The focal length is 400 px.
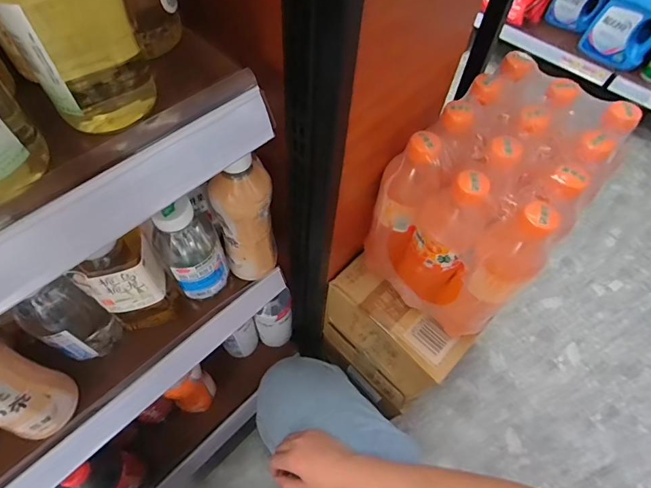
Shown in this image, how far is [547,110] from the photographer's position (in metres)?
0.422

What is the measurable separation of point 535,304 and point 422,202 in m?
0.809

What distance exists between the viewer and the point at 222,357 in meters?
0.784

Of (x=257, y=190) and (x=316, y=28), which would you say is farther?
(x=257, y=190)

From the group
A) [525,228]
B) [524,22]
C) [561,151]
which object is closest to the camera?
[525,228]

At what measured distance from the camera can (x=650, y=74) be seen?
123.3 cm

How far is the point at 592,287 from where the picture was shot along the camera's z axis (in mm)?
1102

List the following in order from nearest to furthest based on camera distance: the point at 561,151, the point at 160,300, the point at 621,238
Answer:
1. the point at 561,151
2. the point at 160,300
3. the point at 621,238

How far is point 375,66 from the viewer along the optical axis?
0.447m

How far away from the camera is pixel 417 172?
404 millimetres

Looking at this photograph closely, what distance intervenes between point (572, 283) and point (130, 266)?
111.0 cm

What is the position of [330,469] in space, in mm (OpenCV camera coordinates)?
(4, 289, 544)

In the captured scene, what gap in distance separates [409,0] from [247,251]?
32.8cm

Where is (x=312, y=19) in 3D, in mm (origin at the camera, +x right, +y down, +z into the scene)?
(-8, -142, 243)

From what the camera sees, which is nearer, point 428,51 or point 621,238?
point 428,51

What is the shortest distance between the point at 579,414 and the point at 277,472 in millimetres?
712

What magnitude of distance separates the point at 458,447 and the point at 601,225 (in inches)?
29.06

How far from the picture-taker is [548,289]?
1.091 meters

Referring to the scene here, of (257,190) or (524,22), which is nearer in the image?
(257,190)

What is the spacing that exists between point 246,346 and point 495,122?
562mm

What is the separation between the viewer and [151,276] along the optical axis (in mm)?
398

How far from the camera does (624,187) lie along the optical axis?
1227mm

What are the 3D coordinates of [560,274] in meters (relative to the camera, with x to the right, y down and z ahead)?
(0.611, 0.074, 1.110)
